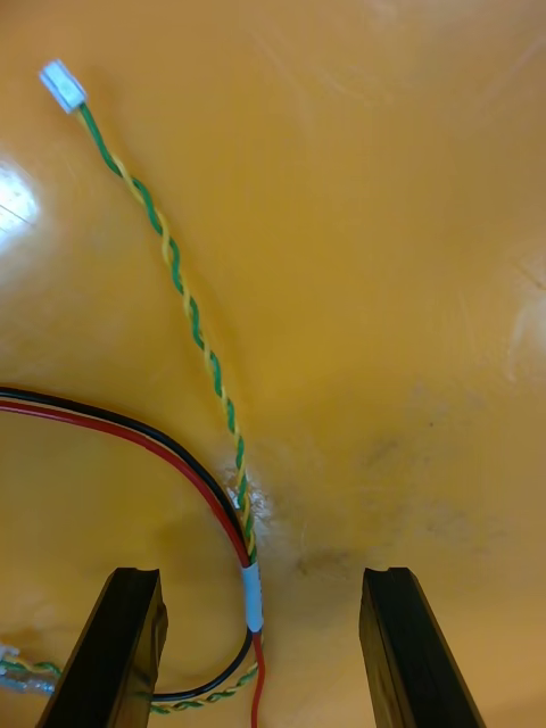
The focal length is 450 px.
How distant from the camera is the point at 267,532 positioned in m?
0.108

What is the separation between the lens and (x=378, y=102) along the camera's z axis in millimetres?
70

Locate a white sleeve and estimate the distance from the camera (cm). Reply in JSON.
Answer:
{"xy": [253, 593], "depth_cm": 11.4}

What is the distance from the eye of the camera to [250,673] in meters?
0.132

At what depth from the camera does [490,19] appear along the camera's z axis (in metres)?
0.066

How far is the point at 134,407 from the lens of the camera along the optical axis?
0.092 m

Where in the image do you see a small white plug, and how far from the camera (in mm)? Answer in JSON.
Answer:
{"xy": [61, 85], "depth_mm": 66}

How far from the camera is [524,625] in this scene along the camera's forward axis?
0.415 ft

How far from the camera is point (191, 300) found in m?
0.082

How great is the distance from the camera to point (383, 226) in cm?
7.8

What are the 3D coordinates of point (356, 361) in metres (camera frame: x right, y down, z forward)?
(0.018, 0.000, 0.089)

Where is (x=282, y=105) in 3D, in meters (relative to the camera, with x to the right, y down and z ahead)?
(0.003, -0.040, 0.070)

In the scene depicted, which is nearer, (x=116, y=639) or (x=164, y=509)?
(x=116, y=639)

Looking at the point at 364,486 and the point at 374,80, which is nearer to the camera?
the point at 374,80

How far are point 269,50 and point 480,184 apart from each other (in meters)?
0.041

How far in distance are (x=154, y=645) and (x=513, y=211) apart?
10.8cm

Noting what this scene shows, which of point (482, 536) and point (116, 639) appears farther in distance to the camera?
point (482, 536)

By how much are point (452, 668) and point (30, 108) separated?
0.370 feet

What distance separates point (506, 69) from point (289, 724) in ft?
0.597
